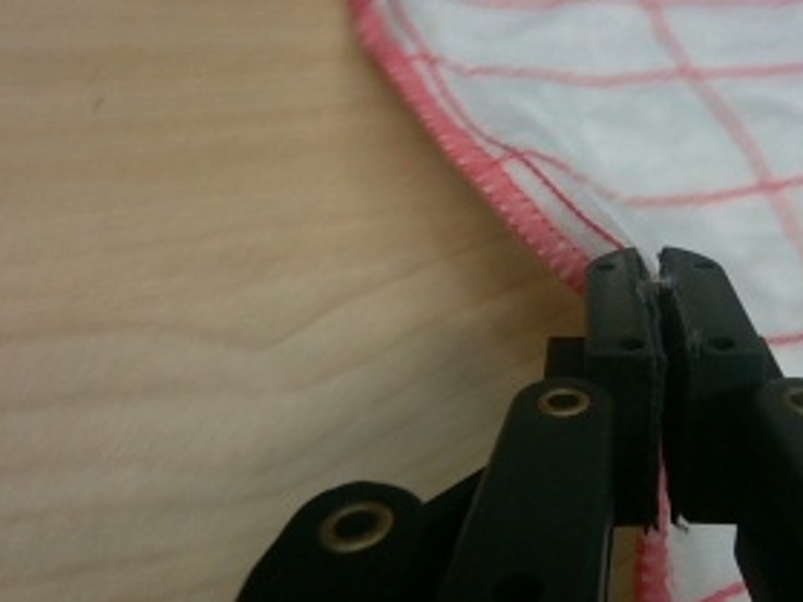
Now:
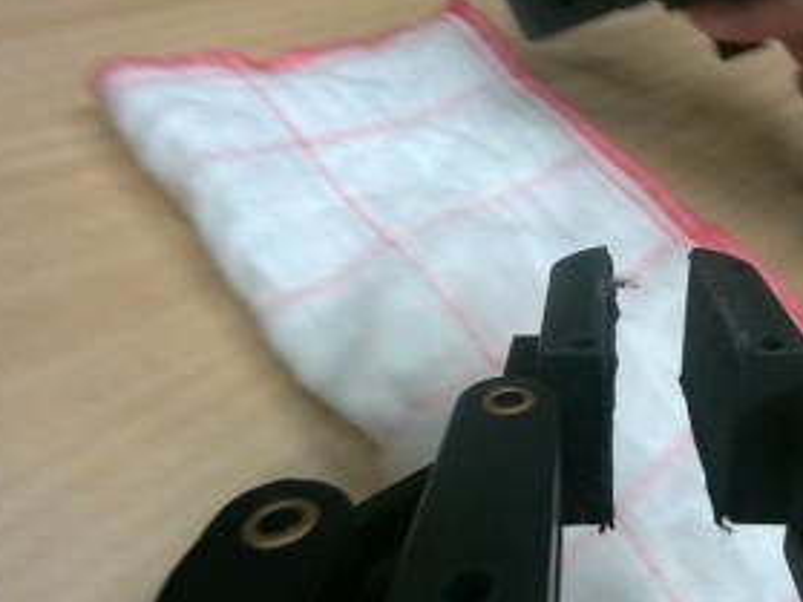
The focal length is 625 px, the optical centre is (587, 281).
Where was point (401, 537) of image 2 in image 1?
on the gripper
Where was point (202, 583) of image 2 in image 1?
on the gripper
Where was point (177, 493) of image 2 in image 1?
out of view
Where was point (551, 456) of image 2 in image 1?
on the gripper
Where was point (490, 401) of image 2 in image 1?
on the gripper
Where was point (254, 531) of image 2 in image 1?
on the gripper
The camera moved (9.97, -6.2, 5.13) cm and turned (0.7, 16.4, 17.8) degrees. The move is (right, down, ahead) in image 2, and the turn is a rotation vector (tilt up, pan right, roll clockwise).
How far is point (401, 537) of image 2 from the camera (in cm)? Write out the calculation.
Match in image 1: it moves with the camera, so can't triangulate
Estimated depth ~ 6.9 cm
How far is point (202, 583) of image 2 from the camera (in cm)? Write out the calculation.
Match in image 1: it moves with the camera, so can't triangulate
Estimated depth ~ 5.2 cm
